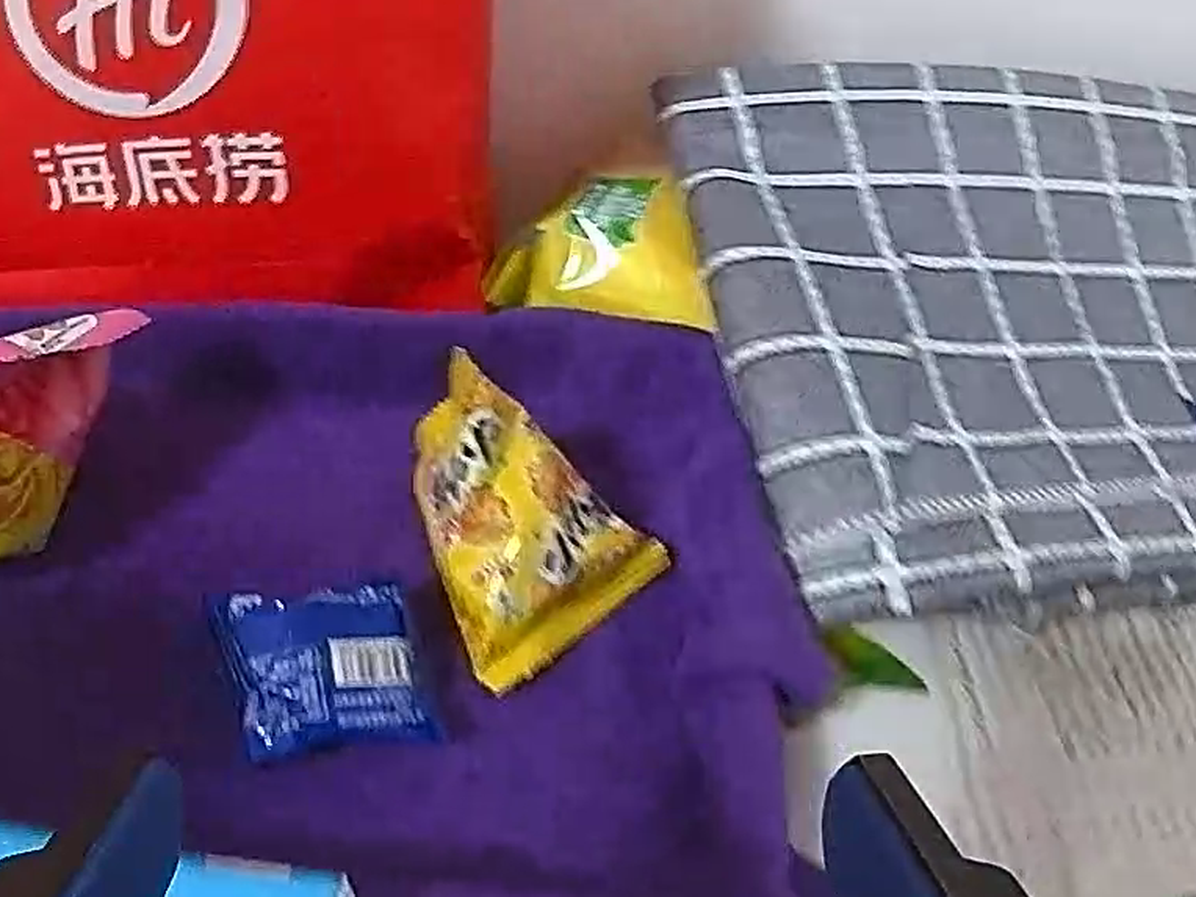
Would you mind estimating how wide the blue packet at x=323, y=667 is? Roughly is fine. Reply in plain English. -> Approximately 5 centimetres.
